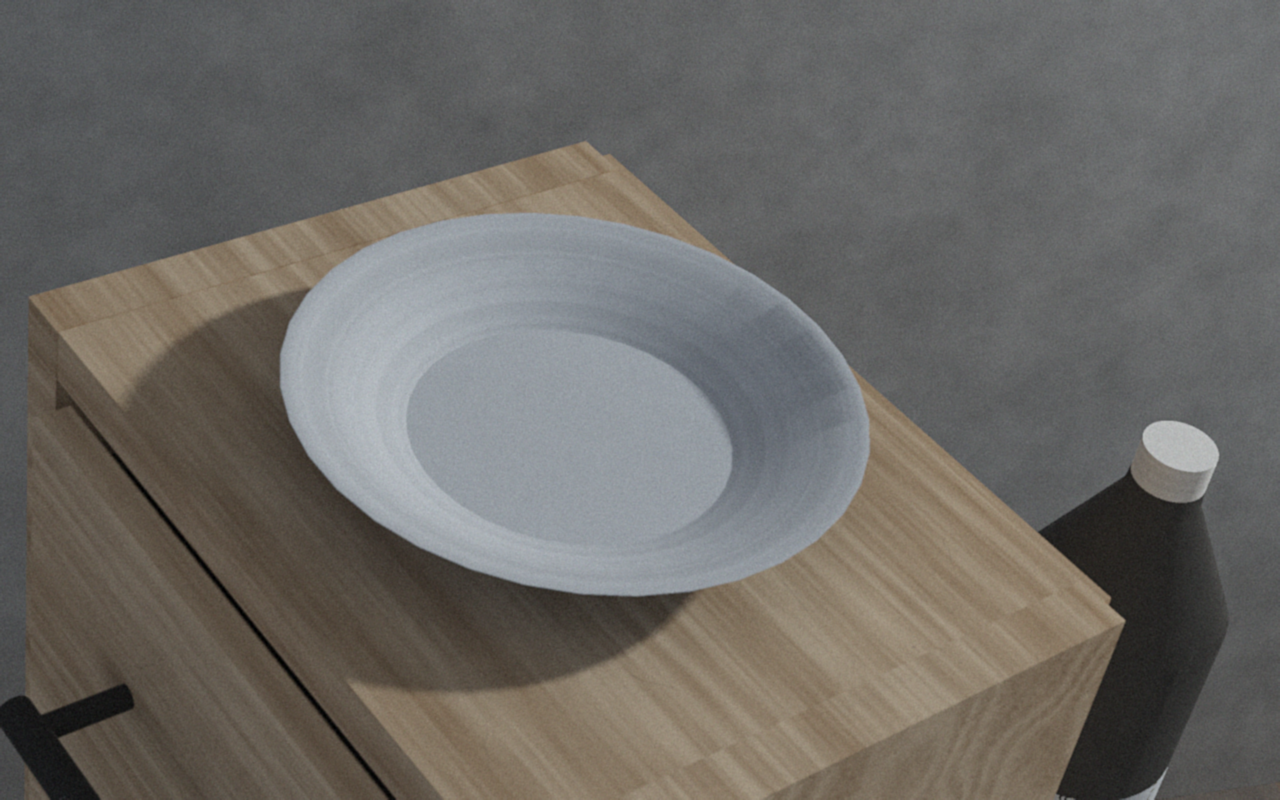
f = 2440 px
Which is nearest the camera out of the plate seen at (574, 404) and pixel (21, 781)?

The plate seen at (574, 404).

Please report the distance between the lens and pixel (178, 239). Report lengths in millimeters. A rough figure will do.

Around 1158 mm.

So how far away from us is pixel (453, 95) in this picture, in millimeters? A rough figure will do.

Around 1152 mm.

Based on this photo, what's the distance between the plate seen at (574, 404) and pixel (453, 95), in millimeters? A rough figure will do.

Around 487 mm.

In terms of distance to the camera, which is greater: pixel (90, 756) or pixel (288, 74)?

Pixel (288, 74).

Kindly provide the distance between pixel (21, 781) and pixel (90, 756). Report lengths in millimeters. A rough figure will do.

Around 670 mm.

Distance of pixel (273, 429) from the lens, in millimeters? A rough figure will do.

Around 670 mm.

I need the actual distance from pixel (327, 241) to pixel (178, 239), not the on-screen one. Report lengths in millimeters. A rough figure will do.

Around 438 mm.

